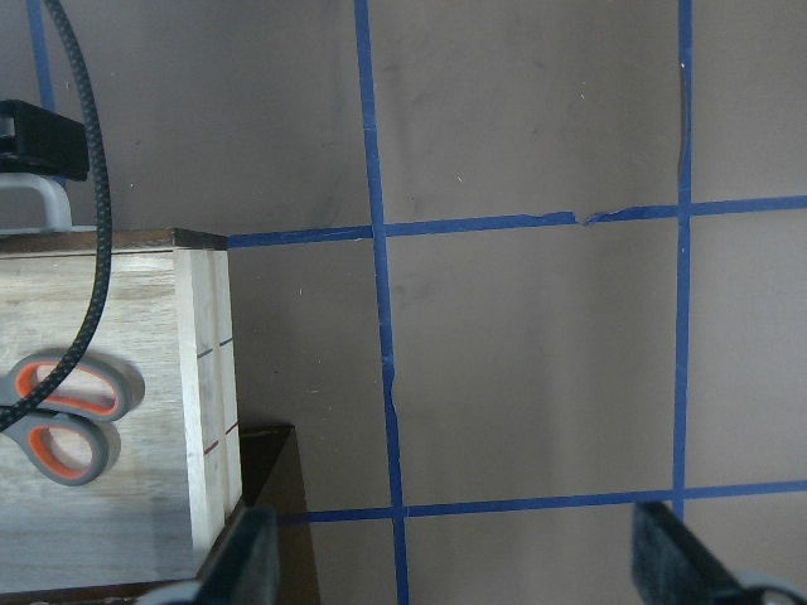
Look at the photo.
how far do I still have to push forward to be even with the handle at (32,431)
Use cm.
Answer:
roughly 18.3 cm
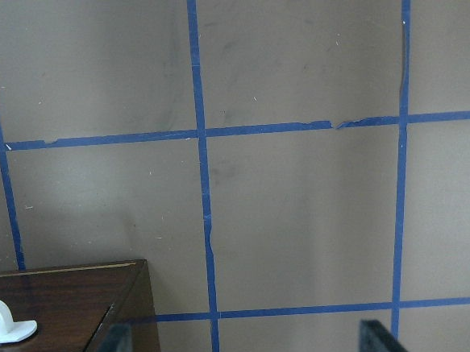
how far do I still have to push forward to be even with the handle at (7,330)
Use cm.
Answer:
roughly 15.1 cm
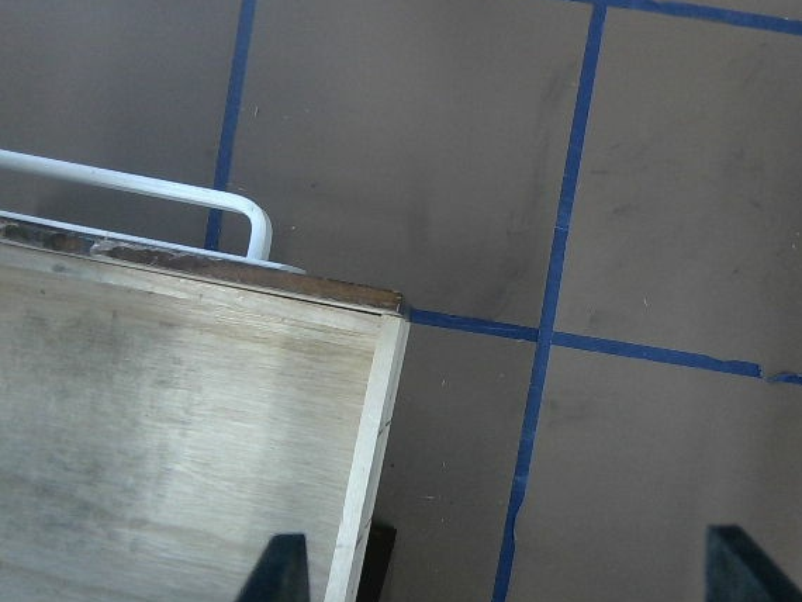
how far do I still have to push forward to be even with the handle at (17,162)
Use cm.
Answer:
roughly 17.0 cm
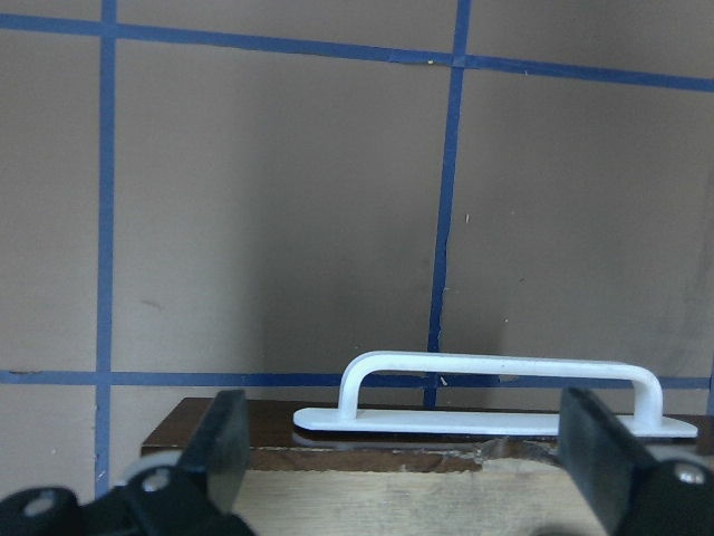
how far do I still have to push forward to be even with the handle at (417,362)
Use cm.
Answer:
roughly 8.5 cm
